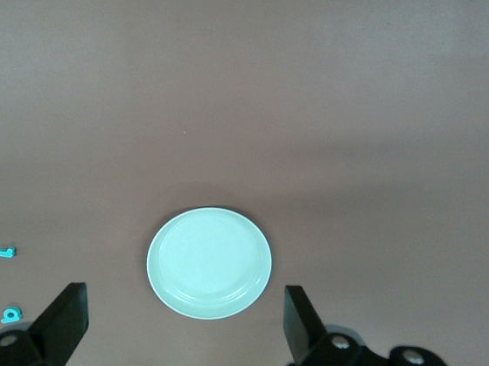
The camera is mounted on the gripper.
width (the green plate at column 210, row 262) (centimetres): 20.0
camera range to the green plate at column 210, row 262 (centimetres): 55.8
